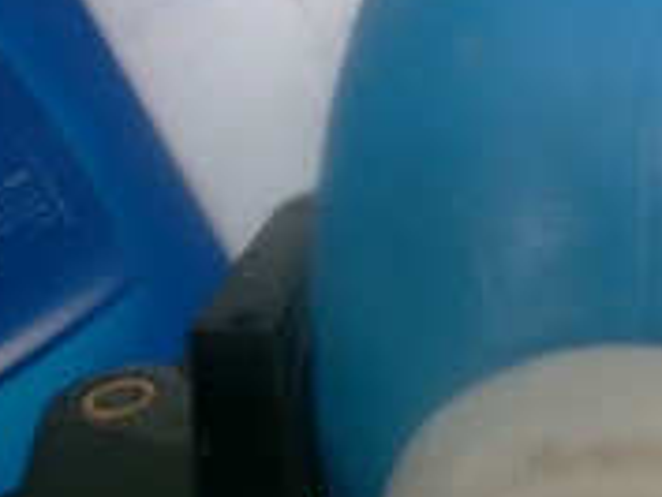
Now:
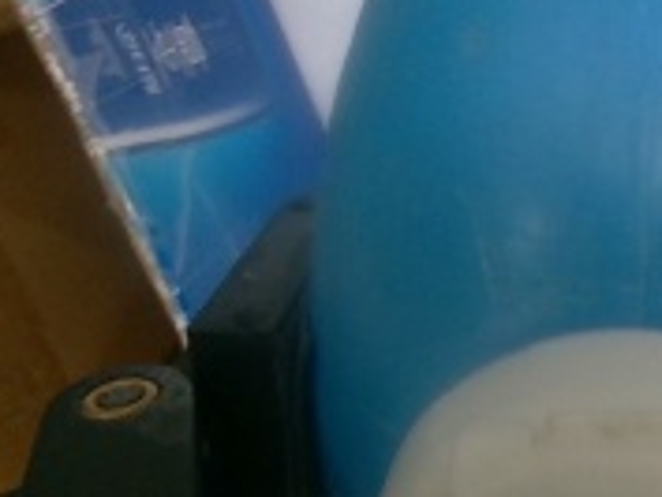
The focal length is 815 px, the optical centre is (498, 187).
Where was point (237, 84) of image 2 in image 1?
[58, 269]
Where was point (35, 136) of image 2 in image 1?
out of view
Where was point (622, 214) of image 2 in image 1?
moved
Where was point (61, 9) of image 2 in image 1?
out of view
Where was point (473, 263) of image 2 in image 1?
moved
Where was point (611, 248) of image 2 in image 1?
moved
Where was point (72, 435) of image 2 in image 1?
on the gripper
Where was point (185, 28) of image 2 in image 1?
out of view
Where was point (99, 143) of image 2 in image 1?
out of view
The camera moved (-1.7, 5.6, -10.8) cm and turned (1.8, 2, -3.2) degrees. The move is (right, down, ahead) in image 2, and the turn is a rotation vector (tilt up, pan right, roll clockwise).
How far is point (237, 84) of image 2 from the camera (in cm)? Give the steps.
Match in image 1: (58, 269)
Lens distortion: small
Without the rotation = (58, 269) rotated by (-1.8, -2, 3.2) degrees = (14, 271)
Parallax in x = 14 - 237 = -223 px
Pixels from centre = 14 - 498 = -484 px
Depth = (focal length * move right - pixels from centre * move ahead) / parallax = (815 * (-1.7) - (-484) * (-10.8)) / (-223) = (-1385.5 - 5227.2) / (-223) = -6612.7 / (-223) = 29.7 cm
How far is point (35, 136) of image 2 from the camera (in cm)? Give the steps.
Match in image 1: out of view, so can't triangulate
Estimated depth: about 31.9 cm
